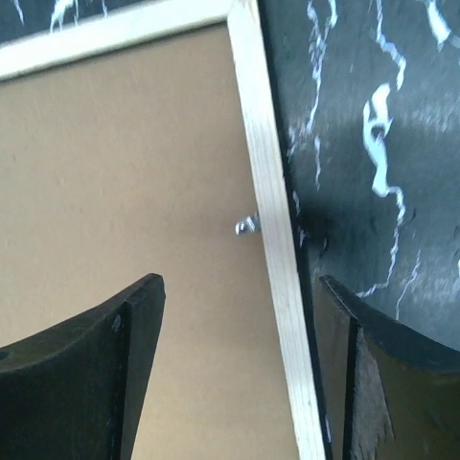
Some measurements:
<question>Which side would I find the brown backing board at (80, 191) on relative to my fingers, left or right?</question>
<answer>Easy: left.</answer>
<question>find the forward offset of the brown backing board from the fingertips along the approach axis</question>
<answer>Close to 92 millimetres.</answer>
